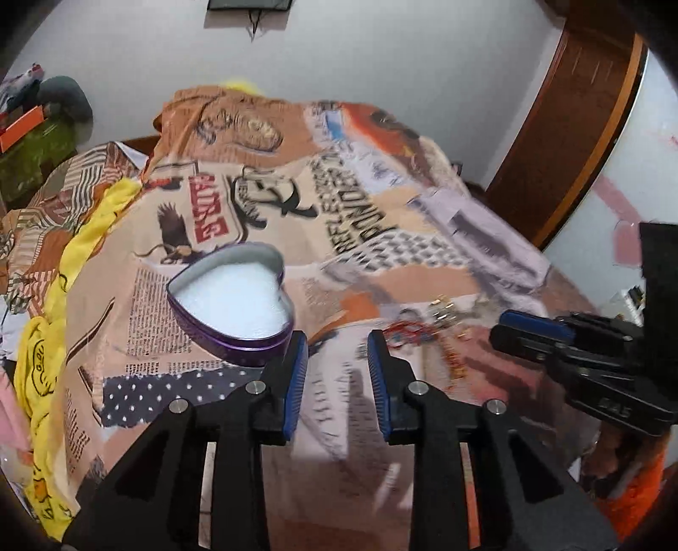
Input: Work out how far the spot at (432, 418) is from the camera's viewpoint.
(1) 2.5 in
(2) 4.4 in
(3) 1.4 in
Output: 1
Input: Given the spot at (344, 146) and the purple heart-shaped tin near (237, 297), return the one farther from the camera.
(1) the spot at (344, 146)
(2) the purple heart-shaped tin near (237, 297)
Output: 1
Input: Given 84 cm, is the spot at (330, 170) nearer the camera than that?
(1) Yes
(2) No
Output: 1
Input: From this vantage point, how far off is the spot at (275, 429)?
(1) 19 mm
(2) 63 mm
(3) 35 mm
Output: 2
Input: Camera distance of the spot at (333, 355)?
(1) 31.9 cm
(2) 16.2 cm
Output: 2
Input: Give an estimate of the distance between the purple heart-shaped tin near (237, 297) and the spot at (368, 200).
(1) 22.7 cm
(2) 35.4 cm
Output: 1
